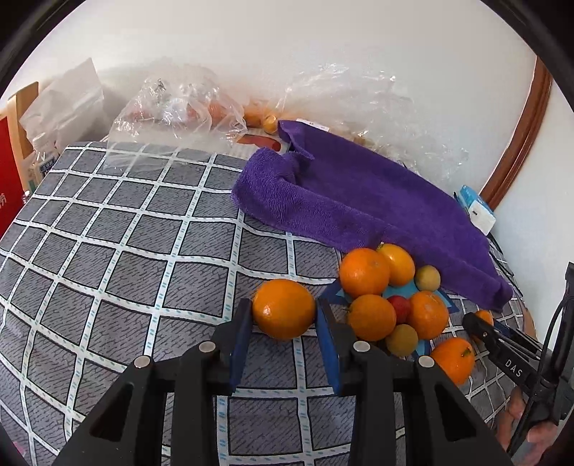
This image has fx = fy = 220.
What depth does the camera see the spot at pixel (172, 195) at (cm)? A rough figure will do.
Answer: 17 centimeters
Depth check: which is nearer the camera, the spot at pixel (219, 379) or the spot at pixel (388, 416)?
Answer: The spot at pixel (388, 416)
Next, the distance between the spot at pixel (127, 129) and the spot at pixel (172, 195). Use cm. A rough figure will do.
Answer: 13 centimeters
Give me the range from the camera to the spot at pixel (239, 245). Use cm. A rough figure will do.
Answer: 15 centimeters
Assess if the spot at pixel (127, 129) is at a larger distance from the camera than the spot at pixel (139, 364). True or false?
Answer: True
